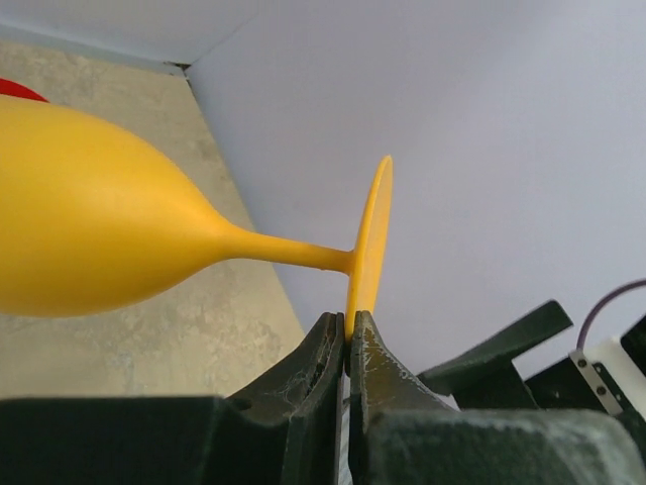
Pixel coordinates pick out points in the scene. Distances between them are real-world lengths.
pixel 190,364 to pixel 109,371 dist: 111 mm
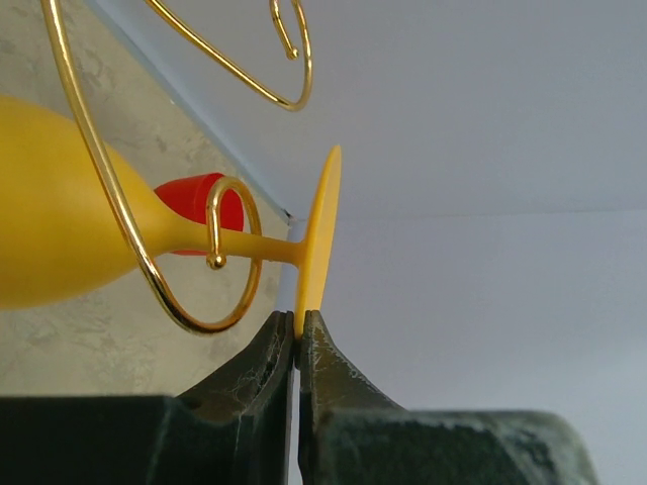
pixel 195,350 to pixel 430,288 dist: 448 mm
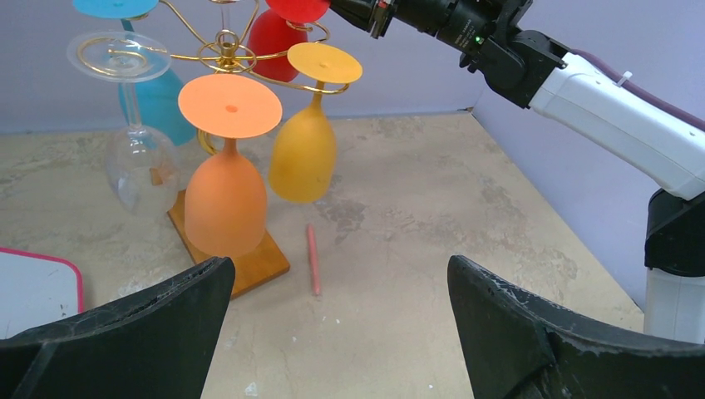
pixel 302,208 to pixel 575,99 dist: 464 mm
